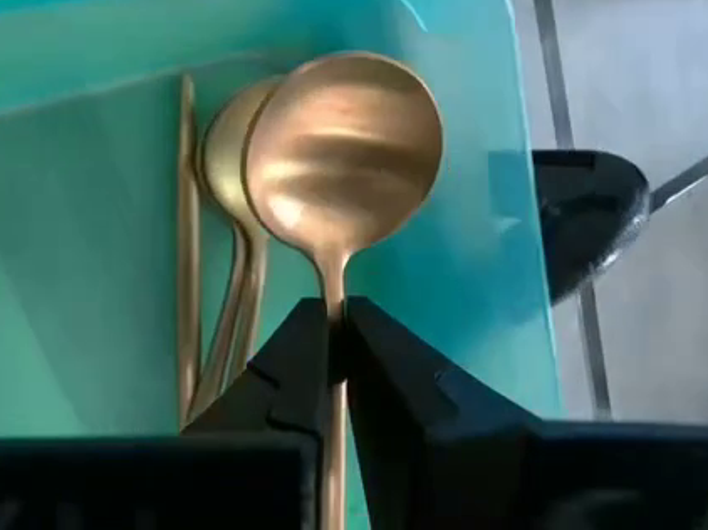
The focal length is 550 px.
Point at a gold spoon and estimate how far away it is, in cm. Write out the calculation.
Pixel: (343, 160)
Edges: (285, 240), (401, 66)
Apparent span = √((401 − 285)² + (240 − 66)²) = 209 px
Physical span ≈ 3.8 cm
Distance from the camera = focal length × physical span ÷ apparent span = 550 × 3.8 ÷ 209 = 10.0 cm
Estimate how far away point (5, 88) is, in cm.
12.0
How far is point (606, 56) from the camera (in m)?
1.70
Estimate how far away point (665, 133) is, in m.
1.91
